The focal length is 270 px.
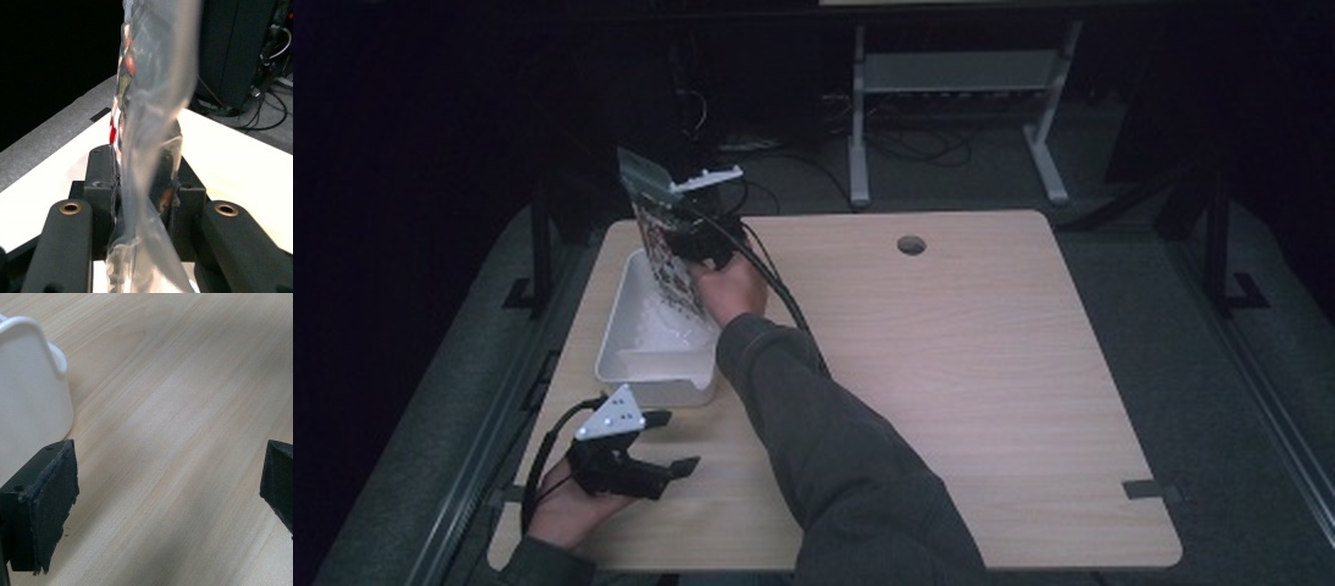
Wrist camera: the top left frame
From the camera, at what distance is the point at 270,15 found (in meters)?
1.013

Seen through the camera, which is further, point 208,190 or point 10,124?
point 10,124

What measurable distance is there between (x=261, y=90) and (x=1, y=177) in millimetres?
1223

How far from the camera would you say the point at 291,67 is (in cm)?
157.8

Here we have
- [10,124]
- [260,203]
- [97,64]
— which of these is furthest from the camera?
[97,64]

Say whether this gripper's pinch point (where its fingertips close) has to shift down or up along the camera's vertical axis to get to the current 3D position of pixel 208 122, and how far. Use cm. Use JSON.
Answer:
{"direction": "up", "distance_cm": 4.0}

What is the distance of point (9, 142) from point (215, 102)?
3.216ft

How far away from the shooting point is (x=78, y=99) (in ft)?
3.864

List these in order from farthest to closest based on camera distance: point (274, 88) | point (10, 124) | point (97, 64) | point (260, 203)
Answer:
point (274, 88)
point (97, 64)
point (10, 124)
point (260, 203)

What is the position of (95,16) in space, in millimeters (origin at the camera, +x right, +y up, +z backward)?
(-199, 511, -1019)

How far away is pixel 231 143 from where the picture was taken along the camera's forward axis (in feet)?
1.203

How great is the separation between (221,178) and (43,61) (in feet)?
2.645

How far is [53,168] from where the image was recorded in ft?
0.778

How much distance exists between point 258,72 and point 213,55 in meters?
0.277

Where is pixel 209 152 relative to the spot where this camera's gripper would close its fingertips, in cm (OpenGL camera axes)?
(8.7, -0.1, -24.4)

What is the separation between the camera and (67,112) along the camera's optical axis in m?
1.120

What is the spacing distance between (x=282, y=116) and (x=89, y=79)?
0.953 m

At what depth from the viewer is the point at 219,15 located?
3.628ft

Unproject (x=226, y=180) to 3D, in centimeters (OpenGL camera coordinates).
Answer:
(9.1, -3.9, -32.6)

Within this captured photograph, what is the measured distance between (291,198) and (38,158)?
2.787ft

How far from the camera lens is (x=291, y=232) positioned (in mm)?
283

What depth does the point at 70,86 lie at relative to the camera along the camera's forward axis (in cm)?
106.6

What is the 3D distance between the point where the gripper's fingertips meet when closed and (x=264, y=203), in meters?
0.241

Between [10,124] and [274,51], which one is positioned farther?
[274,51]

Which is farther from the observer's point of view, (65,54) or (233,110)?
(233,110)

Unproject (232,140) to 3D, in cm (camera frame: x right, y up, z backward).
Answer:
(11.1, 0.7, -36.9)

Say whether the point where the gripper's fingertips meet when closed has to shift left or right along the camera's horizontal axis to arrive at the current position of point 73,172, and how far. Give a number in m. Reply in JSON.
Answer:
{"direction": "left", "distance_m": 0.059}
